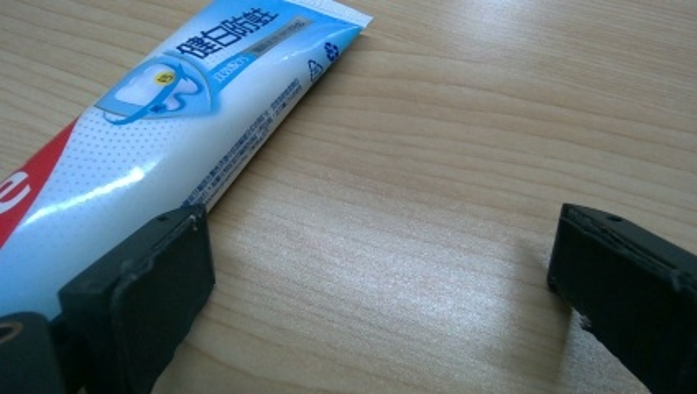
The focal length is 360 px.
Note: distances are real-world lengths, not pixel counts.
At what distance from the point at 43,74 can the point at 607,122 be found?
8.20 inches

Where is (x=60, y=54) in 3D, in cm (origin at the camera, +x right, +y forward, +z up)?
(-11.4, 14.1, 5.6)

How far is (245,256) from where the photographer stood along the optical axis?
10.3cm

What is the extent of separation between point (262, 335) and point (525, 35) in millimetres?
147

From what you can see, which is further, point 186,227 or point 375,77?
point 375,77

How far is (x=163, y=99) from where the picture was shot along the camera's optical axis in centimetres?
9.4

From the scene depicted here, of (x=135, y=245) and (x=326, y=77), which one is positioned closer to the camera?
(x=135, y=245)

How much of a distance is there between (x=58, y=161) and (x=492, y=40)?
0.148 meters

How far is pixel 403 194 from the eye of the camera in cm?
11.2

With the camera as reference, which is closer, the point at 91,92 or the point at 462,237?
the point at 462,237

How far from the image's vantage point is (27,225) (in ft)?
0.236

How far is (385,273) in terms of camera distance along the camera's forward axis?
101 millimetres

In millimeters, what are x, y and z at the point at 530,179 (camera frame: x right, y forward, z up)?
(58, 113, 5)

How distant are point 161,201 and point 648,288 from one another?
0.100m

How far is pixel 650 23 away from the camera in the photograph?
145mm

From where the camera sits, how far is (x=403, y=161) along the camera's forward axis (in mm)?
117

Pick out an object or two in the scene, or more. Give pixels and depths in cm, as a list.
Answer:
- tube (188, 107): 9.4 cm

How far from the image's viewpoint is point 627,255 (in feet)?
0.211
